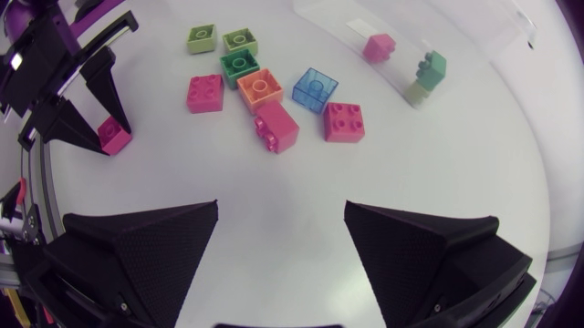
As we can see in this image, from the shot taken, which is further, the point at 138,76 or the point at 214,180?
the point at 138,76

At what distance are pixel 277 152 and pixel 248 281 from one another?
0.110 metres

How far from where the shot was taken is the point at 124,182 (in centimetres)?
15.9

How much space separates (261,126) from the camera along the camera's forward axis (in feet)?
0.520

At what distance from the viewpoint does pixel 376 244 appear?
71 millimetres

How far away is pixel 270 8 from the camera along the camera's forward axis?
25.6cm

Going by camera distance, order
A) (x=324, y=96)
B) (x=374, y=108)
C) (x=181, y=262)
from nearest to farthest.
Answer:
1. (x=181, y=262)
2. (x=324, y=96)
3. (x=374, y=108)

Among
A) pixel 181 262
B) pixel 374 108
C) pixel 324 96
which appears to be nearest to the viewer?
pixel 181 262

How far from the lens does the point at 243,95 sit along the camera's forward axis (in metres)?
0.181

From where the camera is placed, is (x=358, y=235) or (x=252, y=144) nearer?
(x=358, y=235)

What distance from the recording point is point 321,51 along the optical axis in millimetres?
227

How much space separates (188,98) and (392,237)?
0.185 m

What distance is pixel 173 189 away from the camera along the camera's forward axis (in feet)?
0.531

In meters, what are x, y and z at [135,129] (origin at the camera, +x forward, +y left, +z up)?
(0.178, 0.157, 0.025)

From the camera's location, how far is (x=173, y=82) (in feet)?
0.656

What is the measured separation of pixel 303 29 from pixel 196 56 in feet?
0.464

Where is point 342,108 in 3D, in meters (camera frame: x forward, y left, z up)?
(0.172, -0.051, 0.039)

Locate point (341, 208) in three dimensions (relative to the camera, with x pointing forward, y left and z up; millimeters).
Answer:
(166, -49, -46)

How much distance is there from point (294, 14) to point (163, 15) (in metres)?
0.221

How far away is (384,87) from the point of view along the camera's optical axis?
0.214 meters

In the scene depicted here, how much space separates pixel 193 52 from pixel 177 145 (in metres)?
0.118

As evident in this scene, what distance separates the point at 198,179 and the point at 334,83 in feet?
0.491
